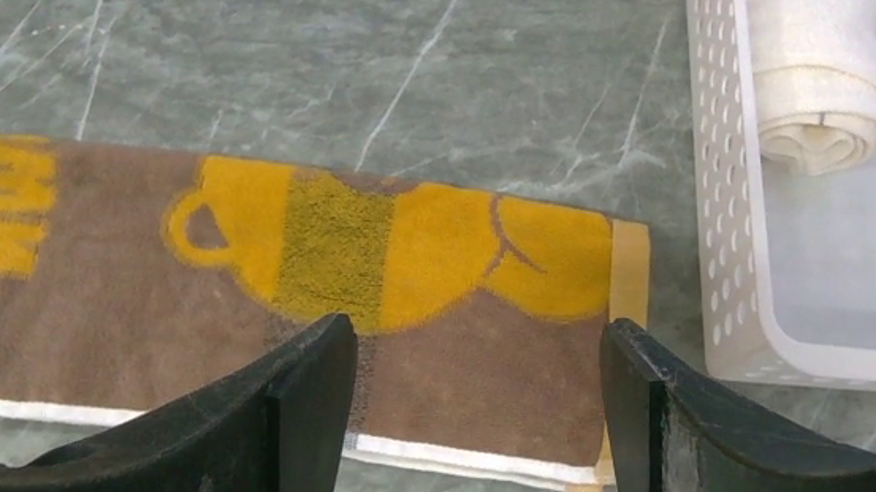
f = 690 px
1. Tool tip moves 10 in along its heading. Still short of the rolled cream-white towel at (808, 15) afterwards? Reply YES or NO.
NO.
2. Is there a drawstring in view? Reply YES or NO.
NO.
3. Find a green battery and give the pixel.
This image doesn't seem to have a green battery in it.
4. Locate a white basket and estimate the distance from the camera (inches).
(724, 189), 11.4 in
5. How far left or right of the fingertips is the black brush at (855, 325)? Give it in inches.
This photo doesn't show any black brush.
